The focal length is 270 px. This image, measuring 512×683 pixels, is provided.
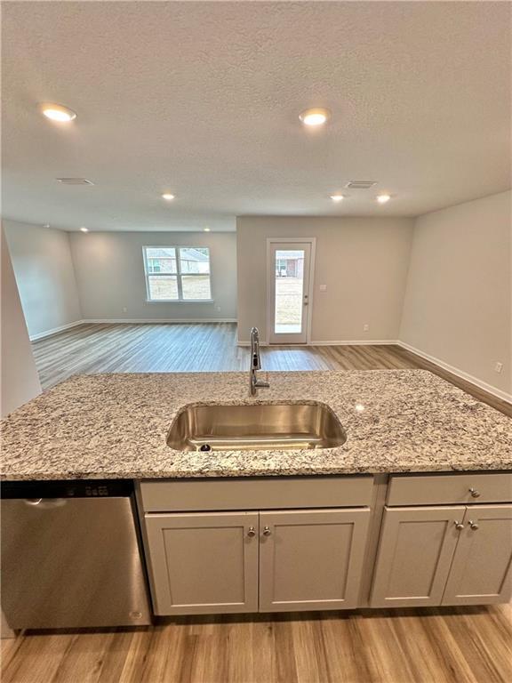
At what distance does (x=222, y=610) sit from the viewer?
1160 mm

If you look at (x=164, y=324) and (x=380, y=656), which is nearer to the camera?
(x=380, y=656)

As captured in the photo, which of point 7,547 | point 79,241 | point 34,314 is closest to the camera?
point 7,547

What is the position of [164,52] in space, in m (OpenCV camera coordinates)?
(-0.40, -1.25, 1.15)

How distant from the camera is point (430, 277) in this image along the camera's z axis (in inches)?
181

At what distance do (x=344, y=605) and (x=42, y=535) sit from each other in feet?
4.19

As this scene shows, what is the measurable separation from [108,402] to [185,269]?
6.73m

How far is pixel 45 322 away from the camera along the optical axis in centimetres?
631

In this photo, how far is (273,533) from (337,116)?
7.44ft

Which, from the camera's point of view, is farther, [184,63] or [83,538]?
[184,63]

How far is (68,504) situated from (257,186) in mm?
3272

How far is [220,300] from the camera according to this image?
7.69 m

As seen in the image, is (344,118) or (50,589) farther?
(344,118)

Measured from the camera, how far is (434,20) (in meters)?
0.99

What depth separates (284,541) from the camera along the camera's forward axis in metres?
1.07

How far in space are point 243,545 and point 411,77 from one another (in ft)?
7.38

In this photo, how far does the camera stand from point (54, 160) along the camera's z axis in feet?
7.68

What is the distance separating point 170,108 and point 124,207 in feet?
10.5

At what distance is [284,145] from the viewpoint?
204 centimetres

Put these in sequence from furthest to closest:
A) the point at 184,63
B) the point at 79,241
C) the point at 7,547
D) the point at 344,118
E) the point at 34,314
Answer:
the point at 79,241 > the point at 34,314 > the point at 344,118 > the point at 184,63 > the point at 7,547

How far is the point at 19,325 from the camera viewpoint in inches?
94.8

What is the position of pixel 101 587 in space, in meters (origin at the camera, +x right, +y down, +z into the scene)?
(-0.64, 1.01, 1.10)

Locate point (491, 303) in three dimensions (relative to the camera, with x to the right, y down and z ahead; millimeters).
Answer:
(3043, -489, 3455)
